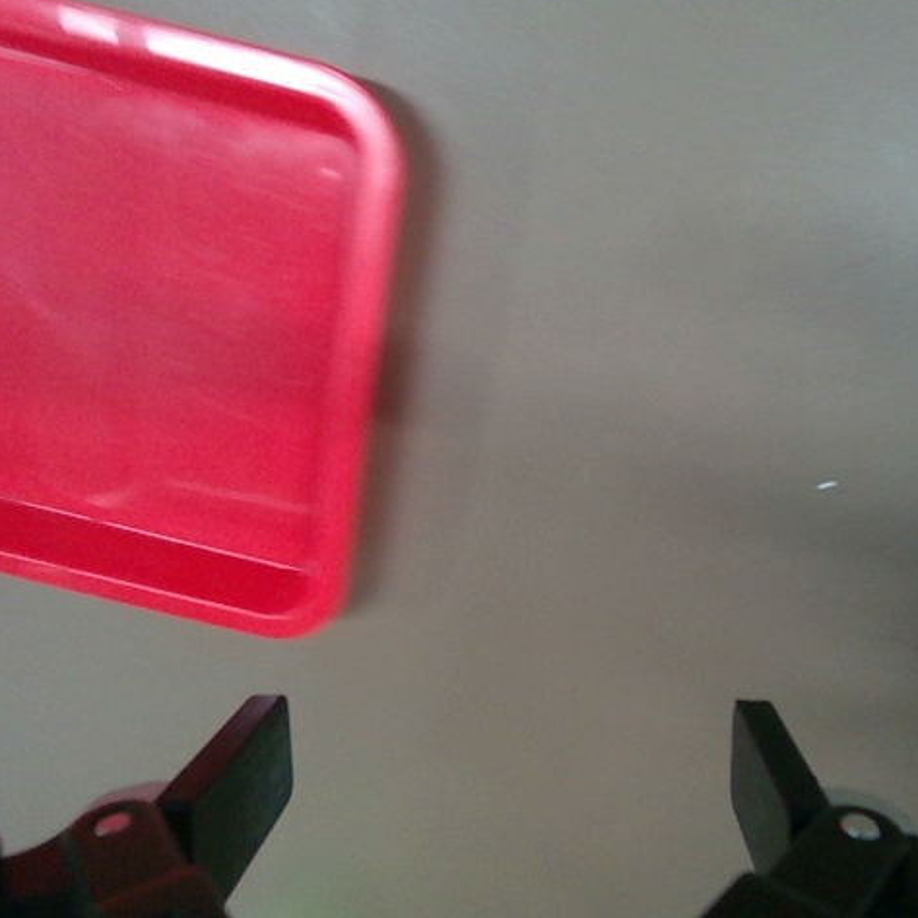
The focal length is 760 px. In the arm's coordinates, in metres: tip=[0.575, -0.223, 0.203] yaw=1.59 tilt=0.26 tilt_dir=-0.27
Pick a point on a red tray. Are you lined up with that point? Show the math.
Red tray: at (167, 200)
Going straight down, the gripper lands at: (568, 449)
Offset right in the image ~ -0.173 m
Offset up in the image ~ 0.115 m
Image right, in the arm's axes = (cos(yaw), sin(yaw)) = (cos(1.59), sin(1.59)) = (-0.019, 1.000)
Image up, in the arm's axes = (-sin(yaw), cos(yaw)) = (-1.000, -0.019)
Move = offset right * image right + offset up * image up = -0.173 * (-0.019, 1.000) + 0.115 * (-1.000, -0.019) = (-0.112, -0.175) m
New position = tip + move = (0.575, -0.223) + (-0.112, -0.175) = (0.463, -0.398) m
Distance to move = sqrt((-0.112)**2 + (-0.175)**2) = 0.208 m
Lined up (within 0.02 m)? 0.208 >= 0.02, so no
